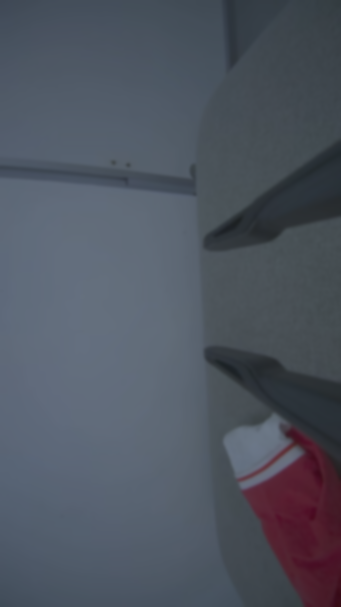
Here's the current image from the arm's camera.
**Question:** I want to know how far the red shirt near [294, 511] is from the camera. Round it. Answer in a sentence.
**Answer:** It's roughly 9 in from the lens.

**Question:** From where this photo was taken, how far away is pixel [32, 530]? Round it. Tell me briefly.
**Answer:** 21 in from the camera.

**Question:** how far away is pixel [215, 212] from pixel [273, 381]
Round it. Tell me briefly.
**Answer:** Looks like 15 in.

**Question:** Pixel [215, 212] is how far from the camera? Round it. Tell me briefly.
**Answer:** Looks like 16 in.

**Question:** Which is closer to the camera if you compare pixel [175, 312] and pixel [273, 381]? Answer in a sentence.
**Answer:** Pixel [273, 381] is nearer the lens.

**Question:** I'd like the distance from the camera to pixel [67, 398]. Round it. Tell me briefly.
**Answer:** Roughly 22 in from the viewpoint.

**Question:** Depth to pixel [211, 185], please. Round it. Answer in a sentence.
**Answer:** I'd estimate 17 in.

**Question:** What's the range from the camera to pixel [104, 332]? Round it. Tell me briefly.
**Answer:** About 23 in from the camera.

